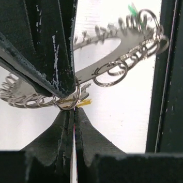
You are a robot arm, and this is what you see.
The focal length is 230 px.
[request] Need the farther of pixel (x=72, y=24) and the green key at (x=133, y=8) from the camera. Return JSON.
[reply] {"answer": "green key at (x=133, y=8)"}
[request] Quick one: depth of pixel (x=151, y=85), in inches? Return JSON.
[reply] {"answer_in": 14.2}
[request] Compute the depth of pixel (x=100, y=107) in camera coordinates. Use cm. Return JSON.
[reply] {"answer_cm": 36.4}
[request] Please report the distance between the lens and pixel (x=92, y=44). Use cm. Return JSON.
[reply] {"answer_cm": 34.1}
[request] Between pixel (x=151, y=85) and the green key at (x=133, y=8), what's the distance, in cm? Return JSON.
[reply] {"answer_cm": 12.0}
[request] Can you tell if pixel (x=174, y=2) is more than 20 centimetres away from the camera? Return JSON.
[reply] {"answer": true}
